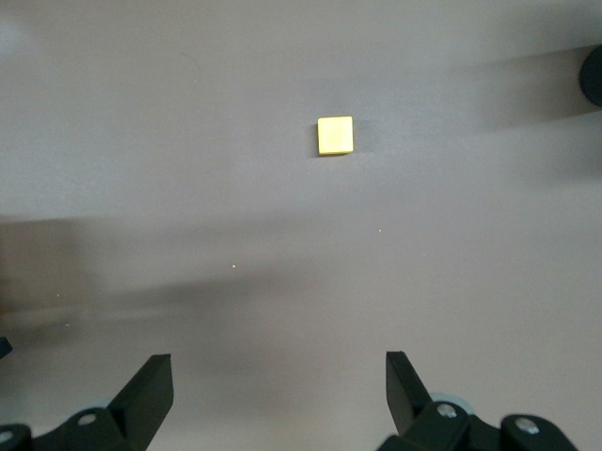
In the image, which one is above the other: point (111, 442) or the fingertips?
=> The fingertips appear above point (111, 442) in the image.
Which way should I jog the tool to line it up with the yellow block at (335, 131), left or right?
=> My answer: right.
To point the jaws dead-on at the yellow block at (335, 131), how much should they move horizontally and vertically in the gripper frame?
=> It's 59 mm right and 154 mm up in the gripper's frame.
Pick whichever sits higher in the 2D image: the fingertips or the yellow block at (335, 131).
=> The yellow block at (335, 131) is higher in the 2D image.
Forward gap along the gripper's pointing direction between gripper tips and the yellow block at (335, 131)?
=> 370 mm from the fingertips.
